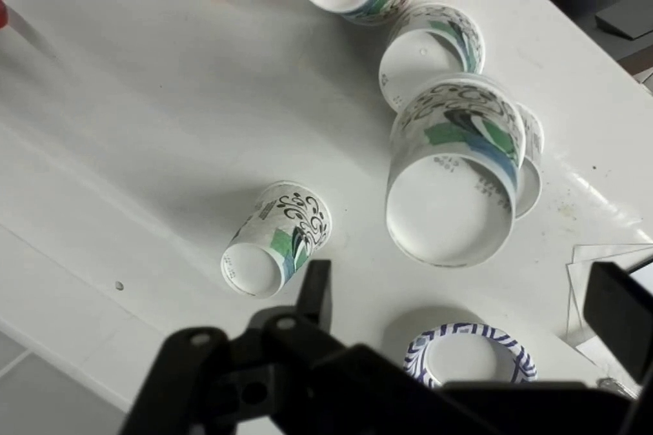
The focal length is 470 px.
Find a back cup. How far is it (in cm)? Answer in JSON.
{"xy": [277, 239], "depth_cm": 42.5}
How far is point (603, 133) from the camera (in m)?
0.424
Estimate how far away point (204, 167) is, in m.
0.514
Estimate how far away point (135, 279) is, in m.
0.607
